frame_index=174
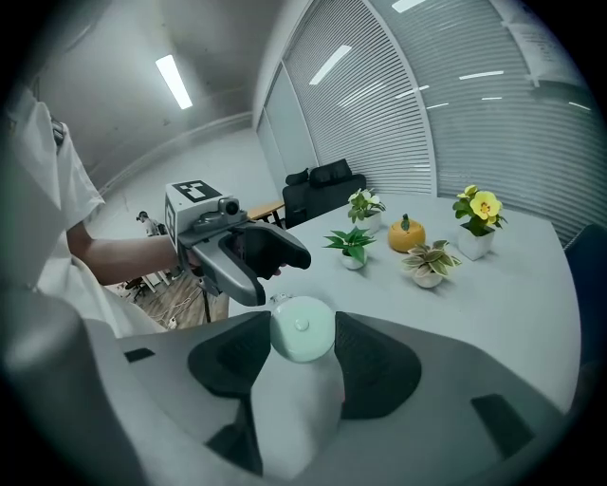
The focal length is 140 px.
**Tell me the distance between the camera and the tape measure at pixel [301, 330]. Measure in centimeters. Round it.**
9

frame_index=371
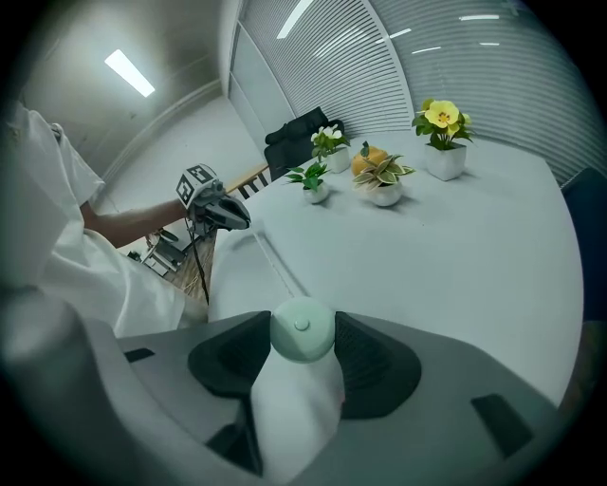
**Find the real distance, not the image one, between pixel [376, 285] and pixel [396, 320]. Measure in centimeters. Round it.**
4

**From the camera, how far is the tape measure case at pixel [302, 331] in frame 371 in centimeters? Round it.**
9

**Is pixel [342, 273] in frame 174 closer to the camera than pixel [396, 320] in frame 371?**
No

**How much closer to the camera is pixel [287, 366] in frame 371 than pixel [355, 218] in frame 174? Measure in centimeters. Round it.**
31

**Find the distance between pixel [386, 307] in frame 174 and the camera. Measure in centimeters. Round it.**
22

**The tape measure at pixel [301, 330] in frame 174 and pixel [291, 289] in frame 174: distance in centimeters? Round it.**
26

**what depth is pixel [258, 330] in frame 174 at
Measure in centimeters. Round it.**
8

